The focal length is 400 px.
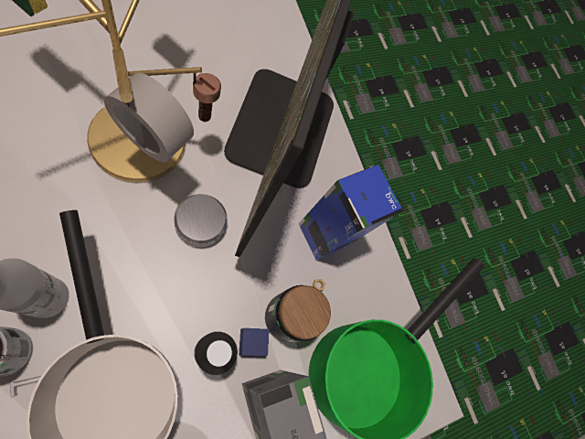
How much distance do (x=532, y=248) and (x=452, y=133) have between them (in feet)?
1.91

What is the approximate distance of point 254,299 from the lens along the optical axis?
671 mm

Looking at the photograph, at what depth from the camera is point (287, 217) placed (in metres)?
0.73

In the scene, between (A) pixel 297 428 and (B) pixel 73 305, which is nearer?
(A) pixel 297 428

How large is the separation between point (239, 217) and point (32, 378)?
1.242ft

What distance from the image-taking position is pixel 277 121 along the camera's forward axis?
0.77 m

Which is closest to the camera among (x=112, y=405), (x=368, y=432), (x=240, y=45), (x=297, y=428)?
(x=297, y=428)

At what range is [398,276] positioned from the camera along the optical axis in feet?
2.45

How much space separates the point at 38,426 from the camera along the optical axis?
495mm

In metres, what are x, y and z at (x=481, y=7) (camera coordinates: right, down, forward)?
(0.950, -1.065, 2.027)

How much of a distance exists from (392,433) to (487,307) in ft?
3.62

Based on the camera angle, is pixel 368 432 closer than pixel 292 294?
No

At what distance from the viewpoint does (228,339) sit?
0.53 meters

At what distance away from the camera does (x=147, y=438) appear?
1.876 ft

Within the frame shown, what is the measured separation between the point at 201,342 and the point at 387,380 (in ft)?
1.10

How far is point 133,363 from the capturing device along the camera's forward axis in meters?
0.60

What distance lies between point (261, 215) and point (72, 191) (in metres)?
0.40

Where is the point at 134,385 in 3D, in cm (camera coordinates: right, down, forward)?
(-23.0, 24.2, 58.7)

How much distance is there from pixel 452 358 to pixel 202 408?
1.10m

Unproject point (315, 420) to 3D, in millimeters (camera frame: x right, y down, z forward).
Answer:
(28, 241, 483)

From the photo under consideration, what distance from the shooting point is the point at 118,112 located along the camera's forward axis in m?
0.52

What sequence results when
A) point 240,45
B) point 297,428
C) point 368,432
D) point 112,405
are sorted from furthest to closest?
point 240,45, point 368,432, point 112,405, point 297,428
